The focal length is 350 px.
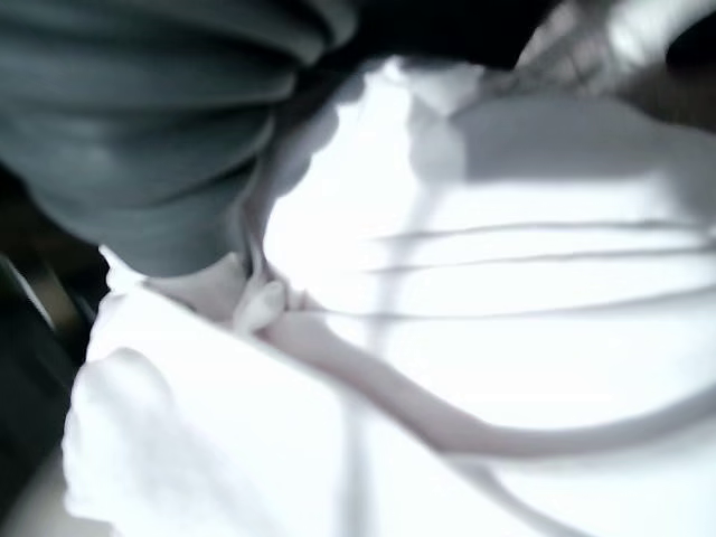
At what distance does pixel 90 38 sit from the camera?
83 millimetres

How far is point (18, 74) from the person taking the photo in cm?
8.7

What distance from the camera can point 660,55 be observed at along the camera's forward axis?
13.39 inches

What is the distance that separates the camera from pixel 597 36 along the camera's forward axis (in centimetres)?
35.8

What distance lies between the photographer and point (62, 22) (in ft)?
0.259

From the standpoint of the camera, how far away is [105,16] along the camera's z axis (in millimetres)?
80

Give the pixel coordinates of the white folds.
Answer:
(469,336)

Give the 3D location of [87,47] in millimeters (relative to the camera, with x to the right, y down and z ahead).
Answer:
(-60, -57, 84)

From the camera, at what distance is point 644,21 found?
1.096 feet

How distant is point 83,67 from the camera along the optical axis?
0.086 meters
